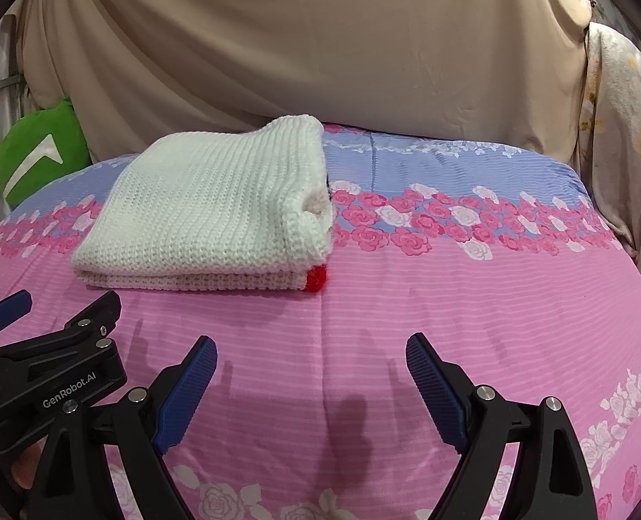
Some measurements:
Depth reading at the spot at <178, 381>? Give it in millimeters. No need to be exact. 75
Depth reading at the spot at <233, 207>? Give it in millimeters. No need to be exact. 180
Depth reading at the spot at <205, 265>? Give it in millimeters. No need to be exact. 154
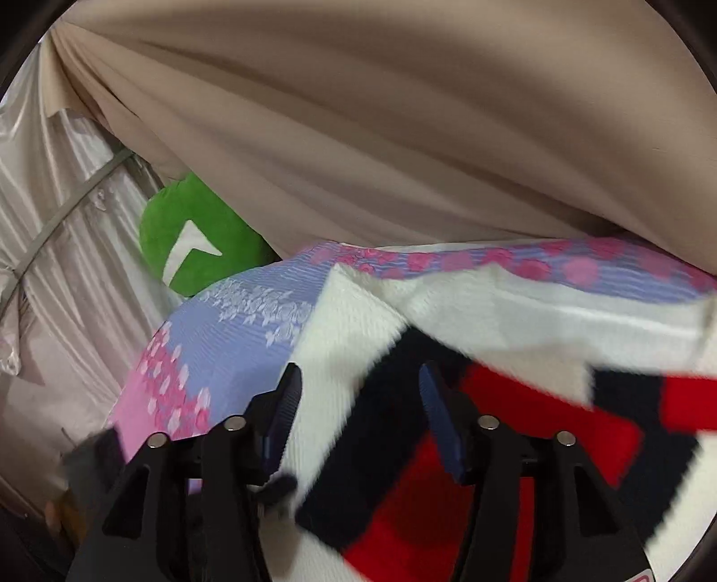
Depth reading at the spot at <426, 151>? Give it in millimeters. No need to be exact. 211
Depth reading at the spot at <377, 153>? Give it in millimeters. No need to be exact. 241
Depth reading at the spot at <339, 190>? Give it in millimeters. No need to be exact. 317
